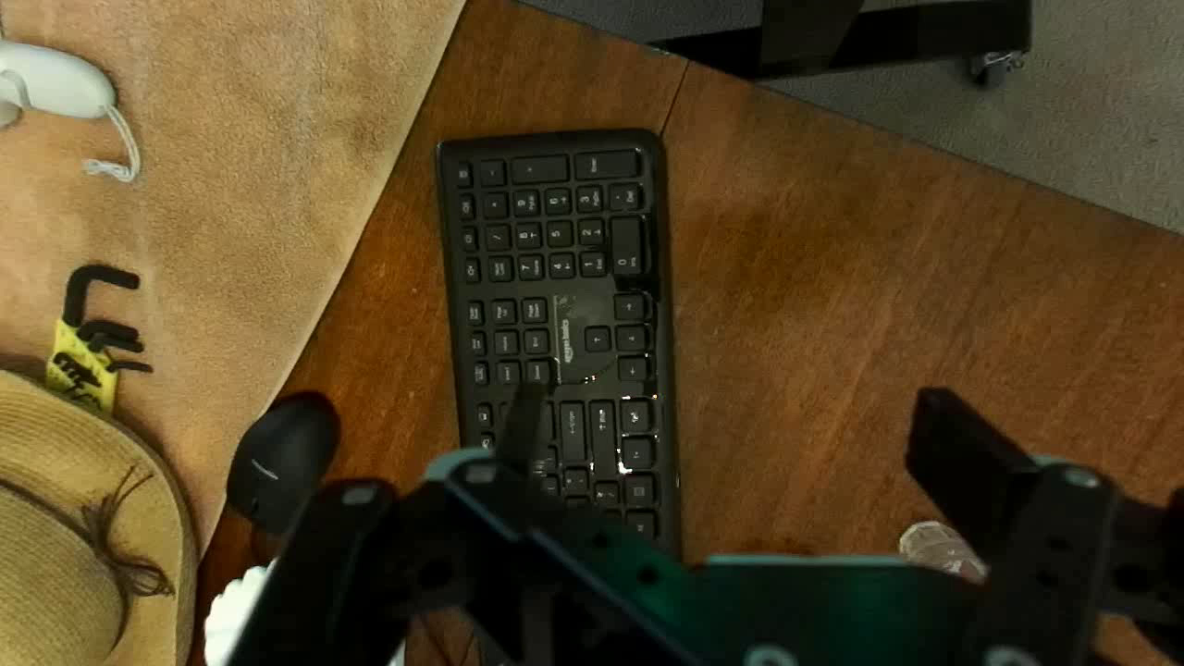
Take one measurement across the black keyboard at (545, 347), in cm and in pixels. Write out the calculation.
True size ≈ 13.6 cm
Endpoints: (453, 353), (671, 341)
Size in the image = √((671 - 453)² + (353 - 341)²) = 218 px
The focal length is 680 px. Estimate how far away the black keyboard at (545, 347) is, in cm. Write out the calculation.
Distance from the camera = focal length × true size / size in the image = 680 × 13.6 / 218 = 42.4 cm
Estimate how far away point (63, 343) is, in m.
0.48
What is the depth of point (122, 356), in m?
0.49
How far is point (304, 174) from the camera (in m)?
0.45
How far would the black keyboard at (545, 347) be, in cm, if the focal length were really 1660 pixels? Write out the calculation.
Distance from the camera = focal length × true size / size in the image = 1660 × 13.6 / 218 = 103.6 cm
